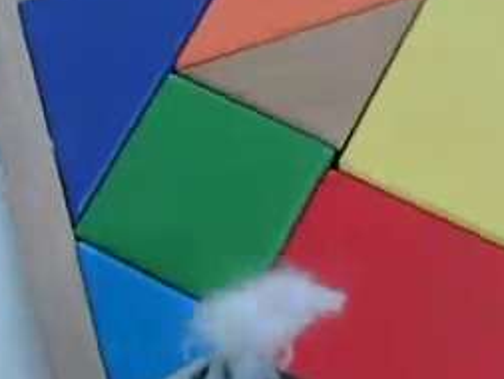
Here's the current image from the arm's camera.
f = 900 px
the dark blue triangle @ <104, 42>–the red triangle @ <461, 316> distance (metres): 0.085
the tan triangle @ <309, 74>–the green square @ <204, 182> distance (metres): 0.028
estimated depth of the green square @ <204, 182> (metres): 0.165
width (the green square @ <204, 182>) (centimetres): 3.5
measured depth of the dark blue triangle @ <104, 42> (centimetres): 17.5
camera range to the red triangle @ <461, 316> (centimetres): 15.6
